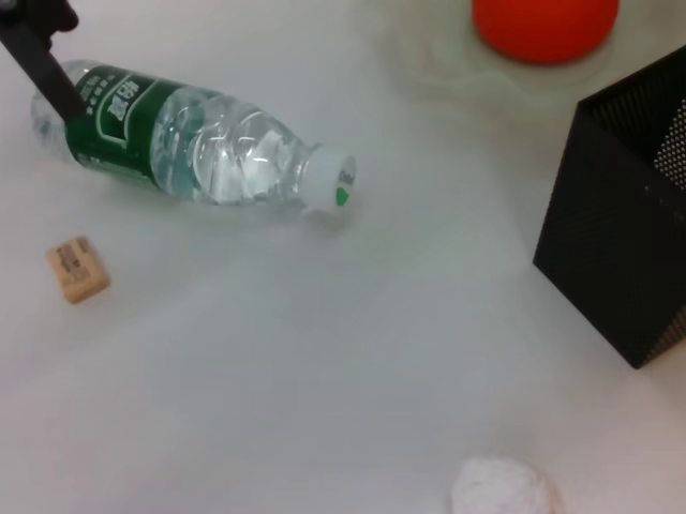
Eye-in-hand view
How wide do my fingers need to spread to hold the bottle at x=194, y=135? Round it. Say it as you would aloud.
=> six centimetres
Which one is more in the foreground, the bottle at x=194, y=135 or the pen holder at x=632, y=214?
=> the pen holder
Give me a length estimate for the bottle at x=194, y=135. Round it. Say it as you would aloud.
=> eighteen centimetres
